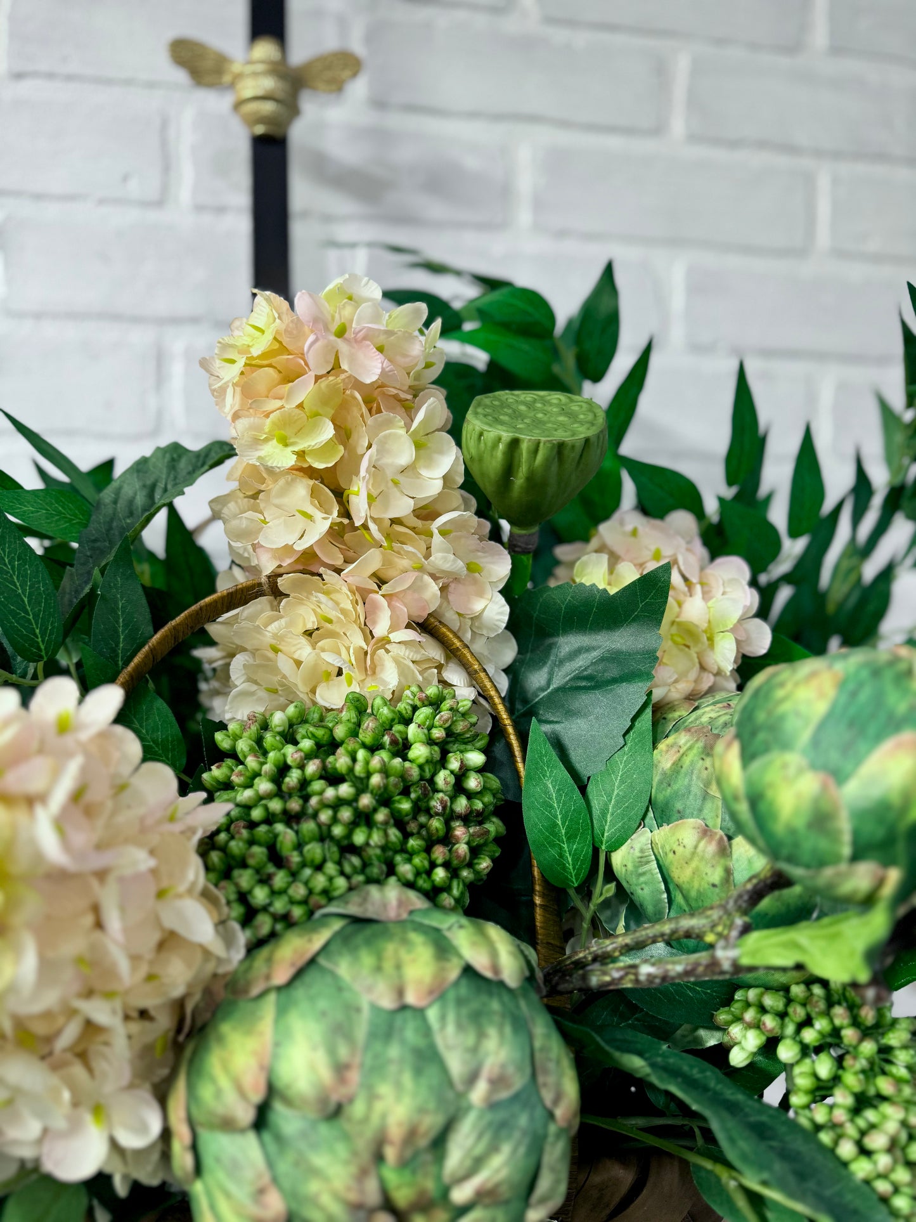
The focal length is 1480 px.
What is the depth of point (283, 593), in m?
0.442
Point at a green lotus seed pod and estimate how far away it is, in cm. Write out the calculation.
Position in the image: (532, 451)
Endpoints: (474, 478), (603, 418)
Span in the image = sqrt((603 - 474)**2 + (478 - 418)**2) = 142 px
True span ~ 4.0 cm
Depth = focal length * true span / span in the image = 1480 * 4.0 / 142 = 41.7 cm
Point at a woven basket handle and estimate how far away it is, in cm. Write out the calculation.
Position in the image: (441, 636)
Endpoints: (196, 602), (558, 910)
Span in the image = sqrt((558 - 196)**2 + (910 - 602)**2) = 475 px
True span ~ 13.1 cm
Depth = focal length * true span / span in the image = 1480 * 13.1 / 475 = 40.8 cm
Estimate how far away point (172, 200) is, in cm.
67.8
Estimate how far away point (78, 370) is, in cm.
67.7
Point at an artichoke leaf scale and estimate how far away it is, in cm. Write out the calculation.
Position in the image: (319, 1042)
Endpoints: (312, 1115), (326, 968)
Span in the image = sqrt((326 - 312)**2 + (1115 - 968)**2) = 148 px
True span ~ 3.3 cm
Depth = focal length * true span / span in the image = 1480 * 3.3 / 148 = 33.0 cm
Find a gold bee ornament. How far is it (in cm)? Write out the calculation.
Position in the image: (264, 78)
Endpoints: (174, 61), (342, 85)
Span in the image = sqrt((342 - 174)**2 + (85 - 61)**2) = 170 px
True span ~ 6.9 cm
Depth = focal length * true span / span in the image = 1480 * 6.9 / 170 = 60.1 cm
